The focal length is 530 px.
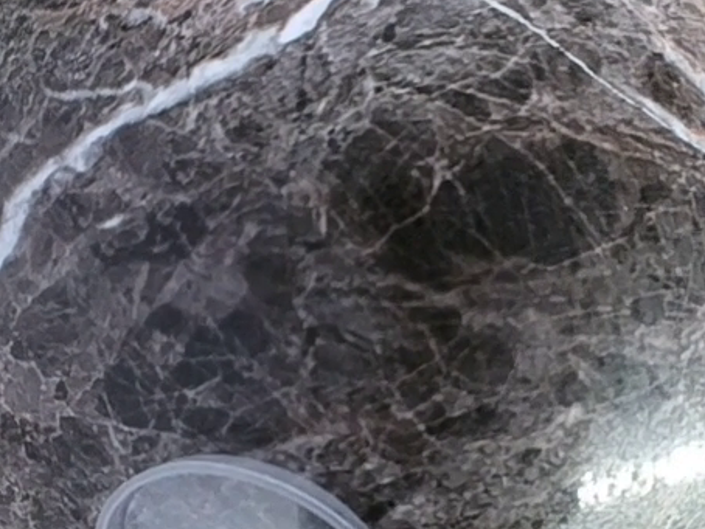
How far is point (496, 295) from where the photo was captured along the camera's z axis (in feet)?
0.271

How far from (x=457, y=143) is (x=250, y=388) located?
0.054 meters

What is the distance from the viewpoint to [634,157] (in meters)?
0.076

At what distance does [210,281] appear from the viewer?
3.56 inches

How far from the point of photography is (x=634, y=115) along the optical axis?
0.075m

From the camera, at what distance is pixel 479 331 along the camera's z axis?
0.084 meters

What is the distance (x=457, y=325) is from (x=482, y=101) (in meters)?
0.036

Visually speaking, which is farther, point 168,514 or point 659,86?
point 168,514

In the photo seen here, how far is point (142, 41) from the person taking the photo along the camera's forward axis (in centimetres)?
8.7

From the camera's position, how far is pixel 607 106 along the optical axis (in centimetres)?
7.6

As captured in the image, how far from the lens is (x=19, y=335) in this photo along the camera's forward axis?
0.327 ft

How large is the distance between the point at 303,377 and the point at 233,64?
55 mm

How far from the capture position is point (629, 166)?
3.02 inches

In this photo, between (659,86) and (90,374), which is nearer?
(659,86)

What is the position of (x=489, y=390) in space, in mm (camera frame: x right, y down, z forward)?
(23, 21, 85)

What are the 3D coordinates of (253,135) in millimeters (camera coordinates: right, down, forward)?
(-16, -21, 86)

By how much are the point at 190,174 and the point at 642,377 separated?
0.279ft

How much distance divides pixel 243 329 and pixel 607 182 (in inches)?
2.58

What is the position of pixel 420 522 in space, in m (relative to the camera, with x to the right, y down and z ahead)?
(0.012, 0.047, 0.090)
